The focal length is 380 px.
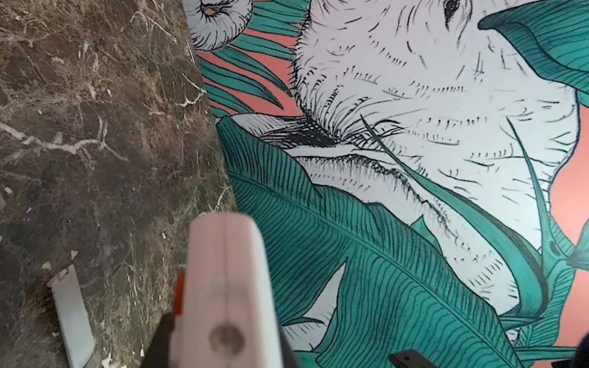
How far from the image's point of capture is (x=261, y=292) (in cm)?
8.4

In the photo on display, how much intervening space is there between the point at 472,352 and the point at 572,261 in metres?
0.220

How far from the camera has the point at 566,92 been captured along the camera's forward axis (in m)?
0.734

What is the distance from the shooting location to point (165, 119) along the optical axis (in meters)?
0.489

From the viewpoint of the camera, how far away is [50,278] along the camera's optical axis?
24.5 cm

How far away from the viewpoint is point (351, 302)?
2.690 feet

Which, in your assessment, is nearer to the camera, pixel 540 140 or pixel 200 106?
pixel 200 106

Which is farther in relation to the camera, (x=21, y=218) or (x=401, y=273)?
(x=401, y=273)

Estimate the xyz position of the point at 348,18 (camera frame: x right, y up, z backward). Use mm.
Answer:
(103, 304, -746)

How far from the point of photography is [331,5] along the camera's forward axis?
745 mm

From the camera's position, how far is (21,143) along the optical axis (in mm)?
234

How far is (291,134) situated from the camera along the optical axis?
78.4cm

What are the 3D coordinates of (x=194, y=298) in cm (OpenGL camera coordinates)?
(-2.1, -2.1, -8.0)

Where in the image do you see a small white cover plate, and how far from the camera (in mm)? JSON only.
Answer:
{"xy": [71, 316], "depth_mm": 250}

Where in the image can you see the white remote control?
(226, 257)

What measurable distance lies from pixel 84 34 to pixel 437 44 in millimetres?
624

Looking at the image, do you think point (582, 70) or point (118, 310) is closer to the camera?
point (118, 310)

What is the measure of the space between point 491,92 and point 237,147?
1.538 feet
